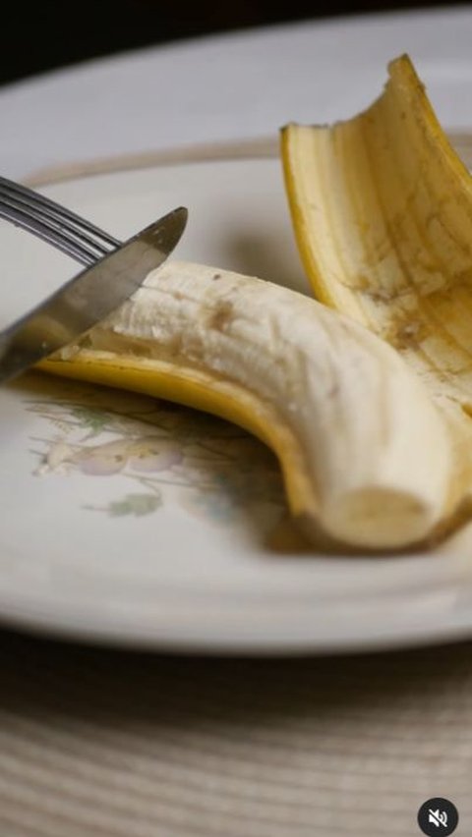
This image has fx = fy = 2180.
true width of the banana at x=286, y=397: 40 mm
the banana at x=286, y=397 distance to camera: 609 mm
